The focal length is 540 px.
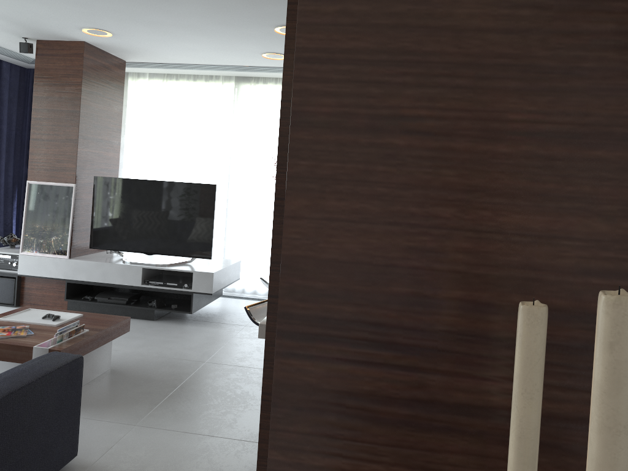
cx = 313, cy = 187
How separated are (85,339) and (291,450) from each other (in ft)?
10.2

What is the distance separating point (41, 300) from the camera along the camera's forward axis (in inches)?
202

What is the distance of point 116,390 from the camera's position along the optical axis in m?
3.33

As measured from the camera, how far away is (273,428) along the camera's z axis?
497 mm

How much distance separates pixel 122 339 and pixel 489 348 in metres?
4.39

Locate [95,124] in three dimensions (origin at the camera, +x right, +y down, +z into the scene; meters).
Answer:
(-2.17, -0.62, 5.37)

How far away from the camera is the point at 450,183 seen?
48 cm

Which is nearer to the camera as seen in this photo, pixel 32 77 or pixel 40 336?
pixel 40 336

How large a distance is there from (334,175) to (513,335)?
0.21 m

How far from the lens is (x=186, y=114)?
21.5 ft

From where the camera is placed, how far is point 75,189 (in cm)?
511

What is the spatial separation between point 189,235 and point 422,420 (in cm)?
479

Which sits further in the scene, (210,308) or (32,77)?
(32,77)

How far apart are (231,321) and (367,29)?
16.2ft

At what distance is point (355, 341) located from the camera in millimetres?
486

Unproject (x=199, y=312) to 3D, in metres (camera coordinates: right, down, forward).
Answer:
(-1.14, 1.25, 5.41)

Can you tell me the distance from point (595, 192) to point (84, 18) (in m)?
4.59

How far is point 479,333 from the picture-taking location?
1.54 feet

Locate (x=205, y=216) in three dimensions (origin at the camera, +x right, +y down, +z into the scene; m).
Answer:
(-1.01, 0.28, 5.06)

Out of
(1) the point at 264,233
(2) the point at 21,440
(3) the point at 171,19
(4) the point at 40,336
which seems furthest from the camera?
(1) the point at 264,233

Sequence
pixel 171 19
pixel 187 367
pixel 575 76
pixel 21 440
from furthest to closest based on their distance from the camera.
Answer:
pixel 171 19 → pixel 187 367 → pixel 21 440 → pixel 575 76

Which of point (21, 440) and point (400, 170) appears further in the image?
point (21, 440)

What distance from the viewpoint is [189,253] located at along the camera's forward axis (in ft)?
16.7
